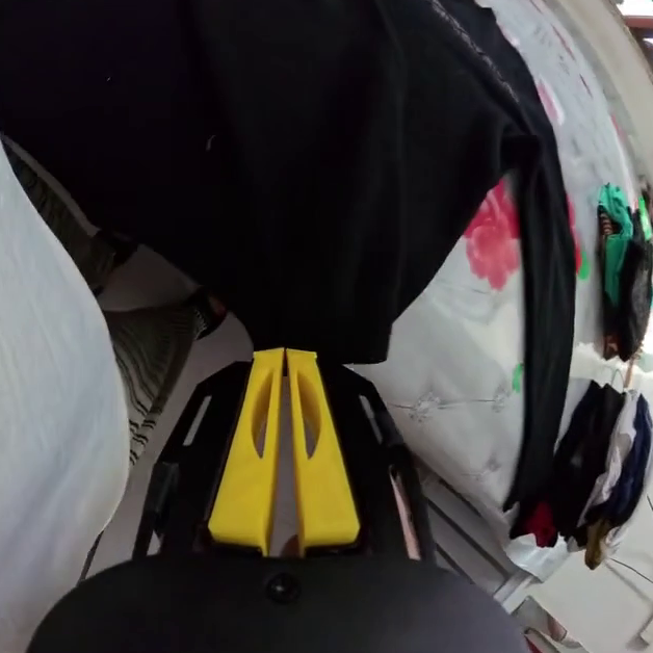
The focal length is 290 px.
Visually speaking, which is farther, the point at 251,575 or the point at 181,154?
the point at 181,154

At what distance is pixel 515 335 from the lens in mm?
340

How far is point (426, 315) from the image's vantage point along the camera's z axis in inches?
10.19

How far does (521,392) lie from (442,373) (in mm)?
187

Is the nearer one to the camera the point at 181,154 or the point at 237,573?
the point at 237,573

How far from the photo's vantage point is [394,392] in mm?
271

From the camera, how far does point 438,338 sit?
271 millimetres

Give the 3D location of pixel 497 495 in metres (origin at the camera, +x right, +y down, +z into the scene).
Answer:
(0.315, 0.278, 0.417)

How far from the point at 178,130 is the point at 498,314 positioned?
354 mm

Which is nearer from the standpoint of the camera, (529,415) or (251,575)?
(251,575)

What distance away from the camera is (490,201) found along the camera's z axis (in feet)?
0.98

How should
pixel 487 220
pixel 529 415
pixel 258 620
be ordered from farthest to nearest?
pixel 529 415, pixel 487 220, pixel 258 620

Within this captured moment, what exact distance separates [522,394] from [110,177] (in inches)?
20.55

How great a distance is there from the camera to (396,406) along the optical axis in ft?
0.92

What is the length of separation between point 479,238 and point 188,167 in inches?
11.14

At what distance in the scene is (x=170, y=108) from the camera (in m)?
0.15

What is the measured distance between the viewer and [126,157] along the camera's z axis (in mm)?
153

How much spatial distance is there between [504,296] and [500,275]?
26mm

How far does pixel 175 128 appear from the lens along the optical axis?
0.512 feet

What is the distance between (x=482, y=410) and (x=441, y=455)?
75 millimetres

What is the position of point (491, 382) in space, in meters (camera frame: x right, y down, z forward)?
(0.198, 0.060, 0.319)

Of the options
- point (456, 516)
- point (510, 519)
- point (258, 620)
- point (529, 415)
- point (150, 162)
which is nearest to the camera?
point (258, 620)

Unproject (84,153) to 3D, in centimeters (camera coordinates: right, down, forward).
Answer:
(-16.5, -13.4, 14.4)
